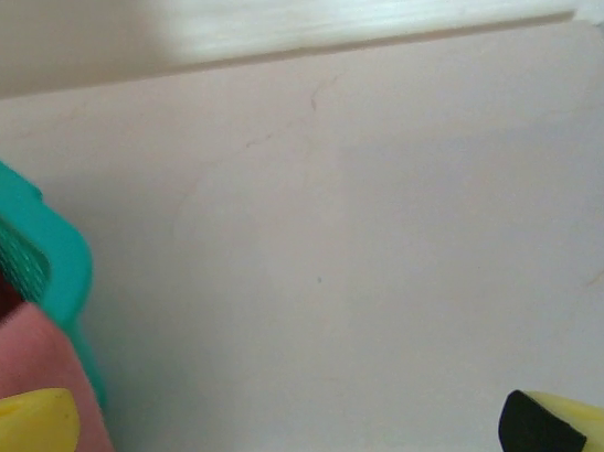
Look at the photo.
how far is the pink cloth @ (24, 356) in front of gripper along the direction its pointing
(1) 11 mm
(2) 17 mm
(3) 28 mm
Answer:
3
Looking at the image, how far left or right of the fingertips is the pink cloth?
(1) 76 mm to the right
(2) 76 mm to the left
Answer:
2
